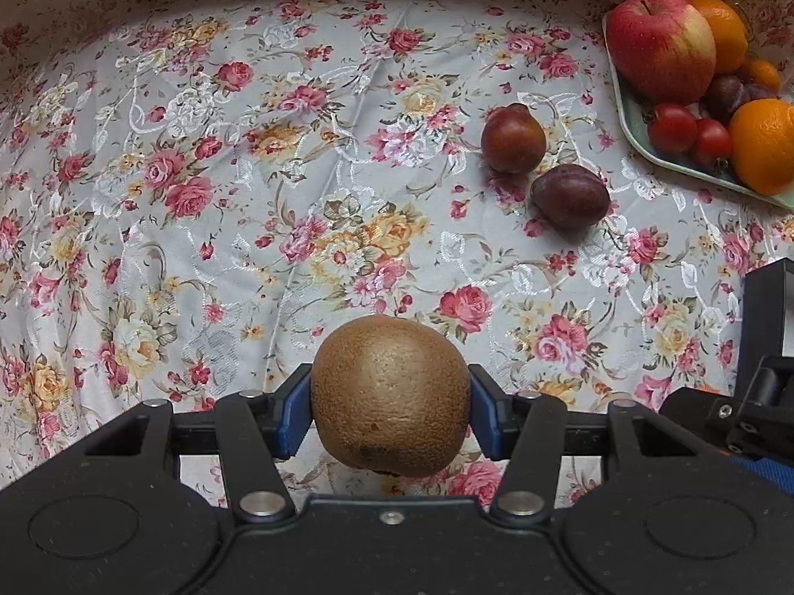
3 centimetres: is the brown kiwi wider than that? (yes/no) yes
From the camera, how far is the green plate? The camera is 24.7 centimetres from the green plate.
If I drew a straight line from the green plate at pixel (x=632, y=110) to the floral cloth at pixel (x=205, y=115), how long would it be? About 27.5 centimetres.
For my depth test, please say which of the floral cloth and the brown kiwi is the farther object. The floral cloth is the farther one.
